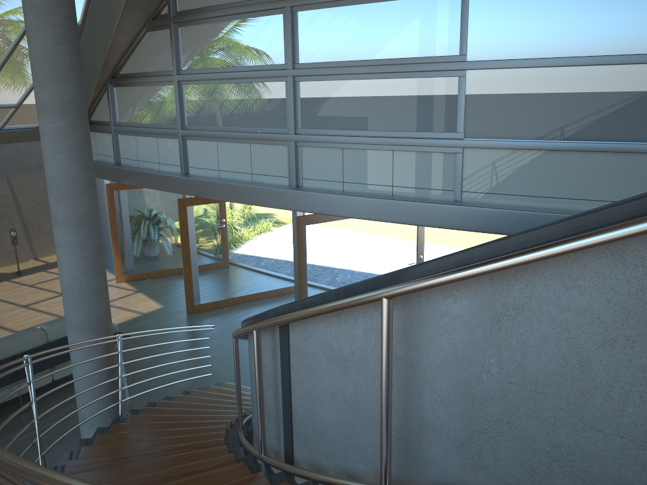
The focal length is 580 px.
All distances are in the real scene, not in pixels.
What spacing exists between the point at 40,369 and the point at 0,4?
15.9ft

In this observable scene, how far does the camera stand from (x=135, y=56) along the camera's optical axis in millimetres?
10374

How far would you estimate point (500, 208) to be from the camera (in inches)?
259

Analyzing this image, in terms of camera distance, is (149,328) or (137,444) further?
(149,328)

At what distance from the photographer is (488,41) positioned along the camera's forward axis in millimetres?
6500

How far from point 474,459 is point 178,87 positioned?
885 cm

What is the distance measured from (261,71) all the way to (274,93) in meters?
0.36

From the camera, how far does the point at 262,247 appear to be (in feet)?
33.7

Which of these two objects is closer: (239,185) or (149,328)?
(239,185)

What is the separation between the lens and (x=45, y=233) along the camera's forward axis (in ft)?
44.1

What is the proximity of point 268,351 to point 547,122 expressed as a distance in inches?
184

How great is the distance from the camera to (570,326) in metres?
1.54

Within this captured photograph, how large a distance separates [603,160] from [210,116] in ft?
19.0

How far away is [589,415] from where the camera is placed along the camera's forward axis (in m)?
1.55

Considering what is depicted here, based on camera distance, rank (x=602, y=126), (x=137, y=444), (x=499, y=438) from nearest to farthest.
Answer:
(x=499, y=438) < (x=137, y=444) < (x=602, y=126)

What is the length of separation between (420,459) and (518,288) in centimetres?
78

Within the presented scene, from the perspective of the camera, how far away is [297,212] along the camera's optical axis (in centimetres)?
849

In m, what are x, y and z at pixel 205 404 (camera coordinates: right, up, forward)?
(-1.16, -1.59, 5.74)

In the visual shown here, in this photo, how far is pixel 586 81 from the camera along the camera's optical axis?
20.1 ft

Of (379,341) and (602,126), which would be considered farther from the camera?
(602,126)

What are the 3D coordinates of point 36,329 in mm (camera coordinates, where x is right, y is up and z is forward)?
(-3426, -1037, 6980)

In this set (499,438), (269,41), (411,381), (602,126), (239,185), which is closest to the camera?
(499,438)

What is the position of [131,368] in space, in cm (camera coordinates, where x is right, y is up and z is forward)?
(-260, -171, 793)
